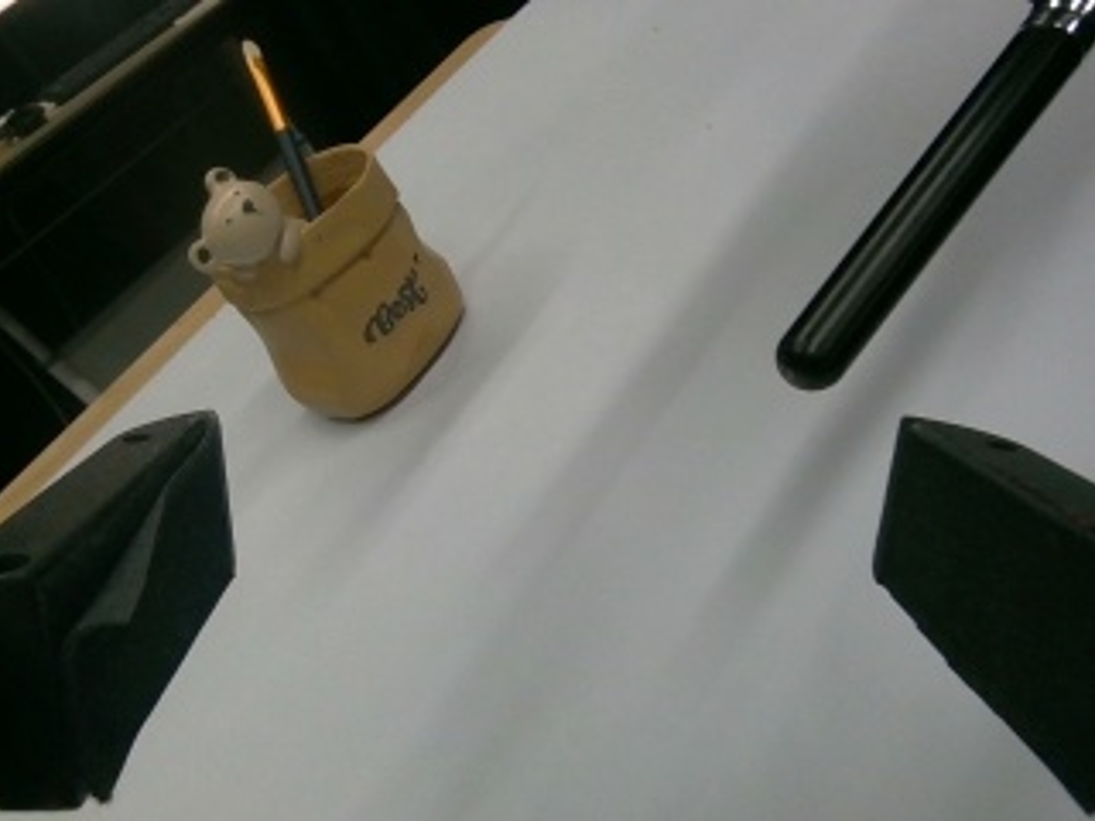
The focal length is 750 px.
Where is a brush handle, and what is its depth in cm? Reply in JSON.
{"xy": [935, 189], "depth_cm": 12.4}
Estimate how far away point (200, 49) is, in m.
1.182
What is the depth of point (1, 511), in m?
0.447
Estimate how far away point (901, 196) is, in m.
0.127
